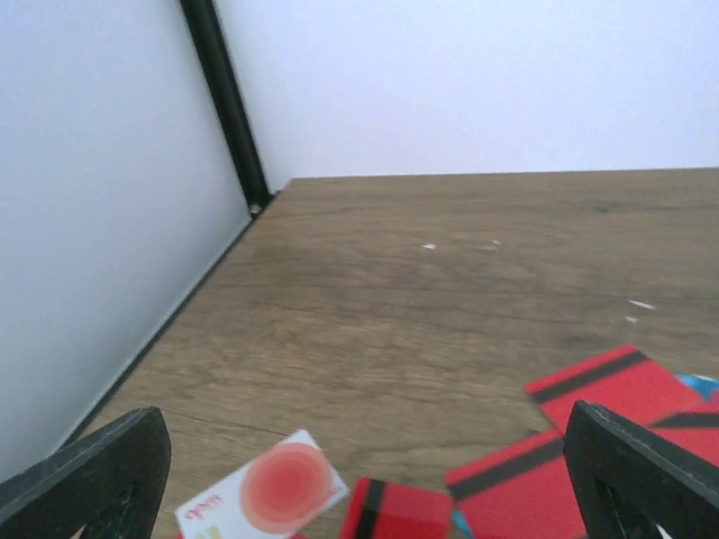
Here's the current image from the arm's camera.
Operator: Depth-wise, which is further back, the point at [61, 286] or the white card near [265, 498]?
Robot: Between the point at [61, 286] and the white card near [265, 498], the one lying at greater depth is the point at [61, 286].
